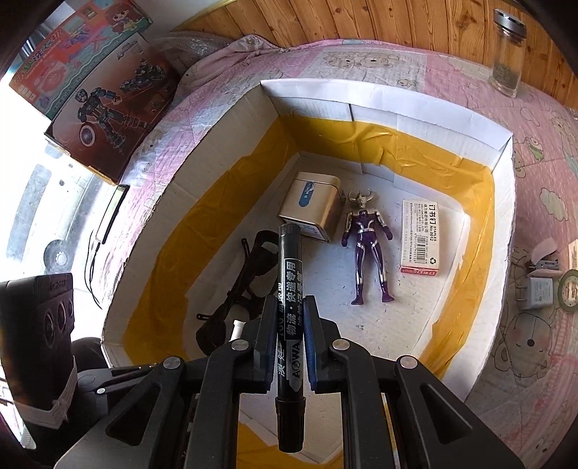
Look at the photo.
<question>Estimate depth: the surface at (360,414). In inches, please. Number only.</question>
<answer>1.7</answer>
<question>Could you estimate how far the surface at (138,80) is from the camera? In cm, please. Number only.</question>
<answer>43.9</answer>
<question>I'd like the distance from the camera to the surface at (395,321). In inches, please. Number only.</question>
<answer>6.8</answer>
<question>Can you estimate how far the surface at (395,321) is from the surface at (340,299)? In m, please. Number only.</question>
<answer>0.056</answer>
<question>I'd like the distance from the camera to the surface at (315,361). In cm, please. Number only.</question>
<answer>6.9</answer>
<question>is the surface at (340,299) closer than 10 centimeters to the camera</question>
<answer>no</answer>
